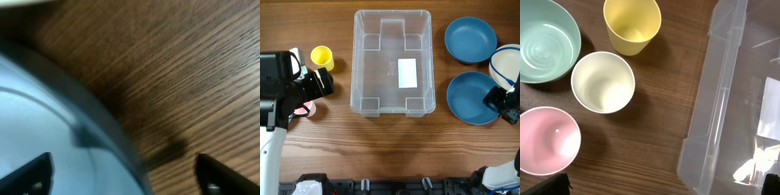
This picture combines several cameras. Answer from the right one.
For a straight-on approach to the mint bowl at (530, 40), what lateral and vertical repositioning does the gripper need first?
0.210m left / 0.036m up
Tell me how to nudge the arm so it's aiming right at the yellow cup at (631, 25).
0.062m left / 0.055m up
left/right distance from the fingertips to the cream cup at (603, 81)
0.104m left
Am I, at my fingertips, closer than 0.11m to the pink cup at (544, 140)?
no
